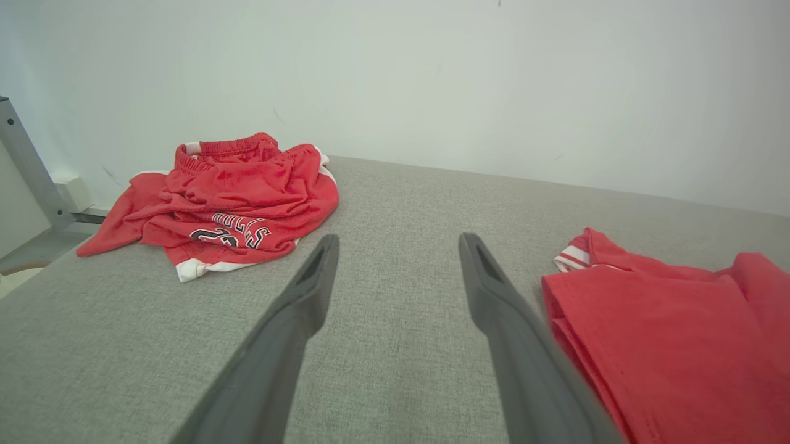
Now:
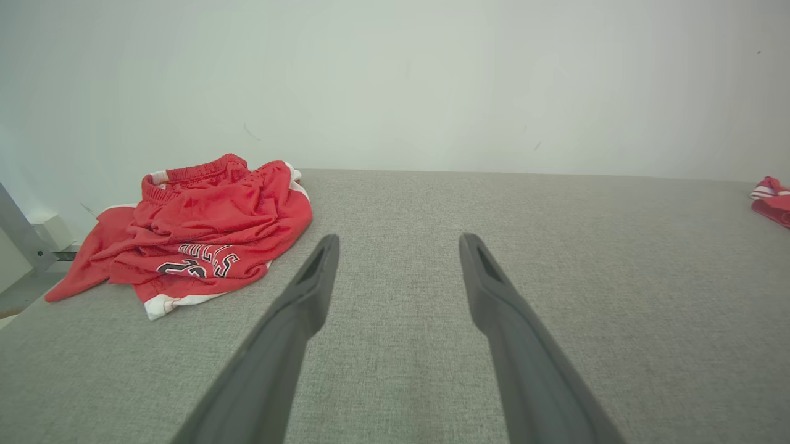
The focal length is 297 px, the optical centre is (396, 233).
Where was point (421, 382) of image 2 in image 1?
[440, 366]
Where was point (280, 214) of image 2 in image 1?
[310, 195]
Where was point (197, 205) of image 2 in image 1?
[230, 178]
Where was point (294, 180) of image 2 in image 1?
[322, 164]
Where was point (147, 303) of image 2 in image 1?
[179, 266]
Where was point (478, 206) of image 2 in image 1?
[500, 207]
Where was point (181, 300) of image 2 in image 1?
[213, 265]
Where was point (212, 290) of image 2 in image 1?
[242, 259]
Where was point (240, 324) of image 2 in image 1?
[268, 294]
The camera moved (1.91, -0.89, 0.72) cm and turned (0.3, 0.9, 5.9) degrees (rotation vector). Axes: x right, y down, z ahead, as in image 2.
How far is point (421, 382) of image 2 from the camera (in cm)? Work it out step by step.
Match in image 1: (440, 366)
Lens distortion: small
With the camera's turn undone = (440, 366) rotated by (-0.3, -0.9, -5.9) degrees = (449, 363)
Disparity in x = 449 - 421 = 28 px
Pixels from centre = 449 - 396 = 53 px
Depth = (focal length * move right - pixels from centre * move ahead) / disparity = (297 * 1.91 - 53 * 0.72) / 28 = (567.27 - 38.16) / 28 = 529.11 / 28 = 18.9 cm
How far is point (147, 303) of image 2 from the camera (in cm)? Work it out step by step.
Match in image 1: (179, 266)
Lens distortion: too large to triangulate
Depth by eye: about 22.2 cm
